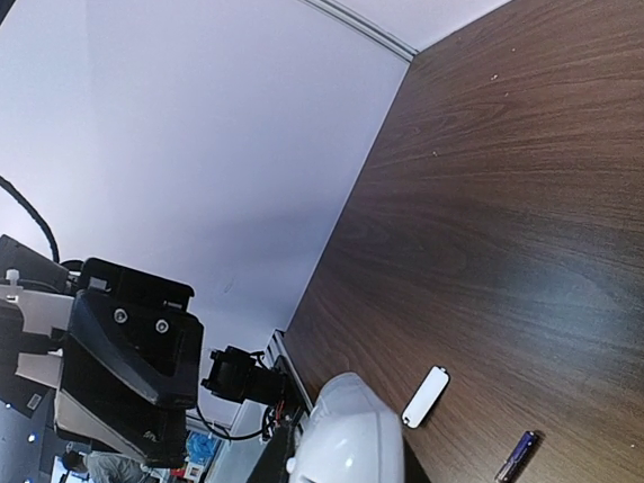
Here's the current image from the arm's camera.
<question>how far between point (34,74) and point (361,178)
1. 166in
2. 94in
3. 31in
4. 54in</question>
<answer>3.</answer>
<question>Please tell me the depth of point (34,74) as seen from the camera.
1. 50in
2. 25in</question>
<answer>2.</answer>
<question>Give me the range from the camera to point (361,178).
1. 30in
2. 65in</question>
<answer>1.</answer>
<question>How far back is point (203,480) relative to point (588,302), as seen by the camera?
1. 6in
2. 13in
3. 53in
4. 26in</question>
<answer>4.</answer>
